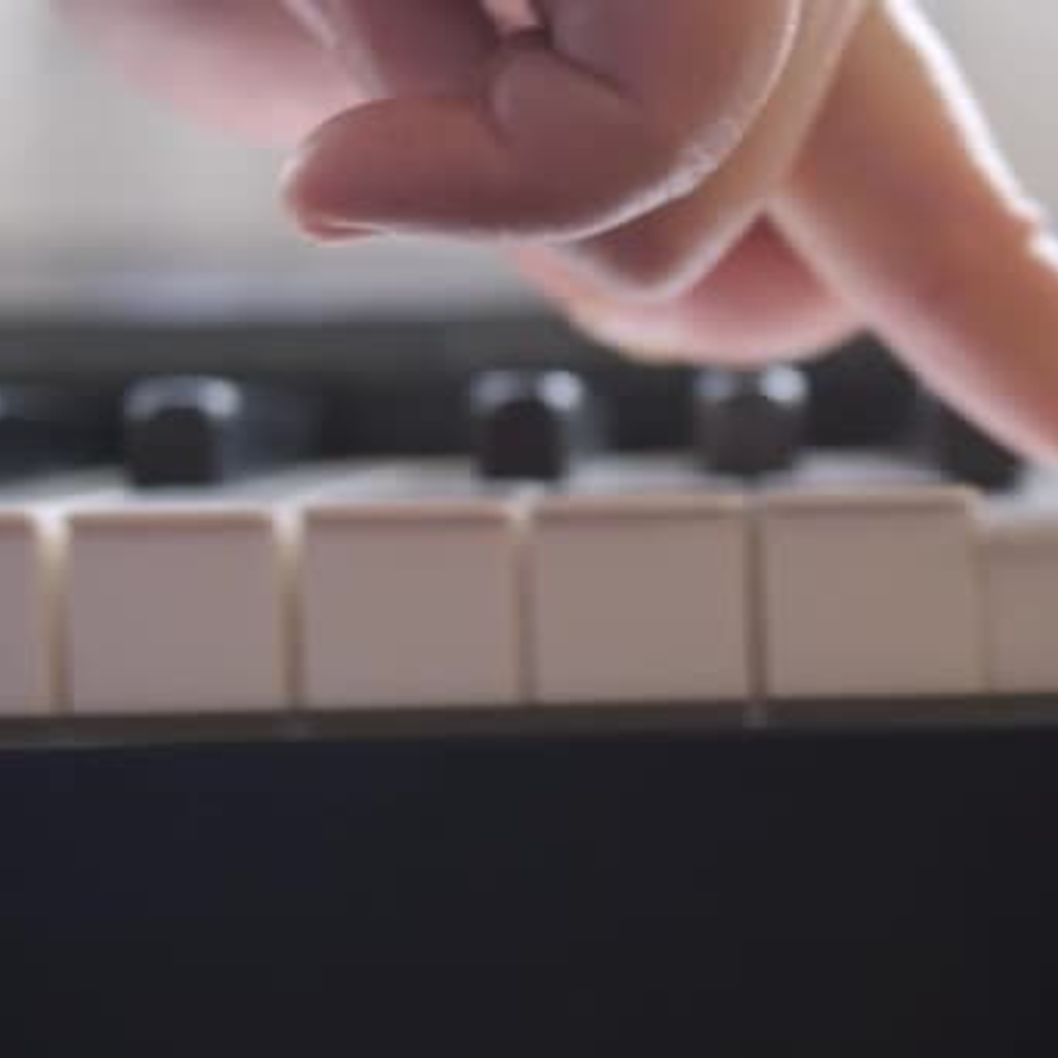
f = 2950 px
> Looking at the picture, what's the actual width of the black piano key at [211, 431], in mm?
approximately 11 millimetres
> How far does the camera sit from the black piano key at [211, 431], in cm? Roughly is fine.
approximately 32 centimetres
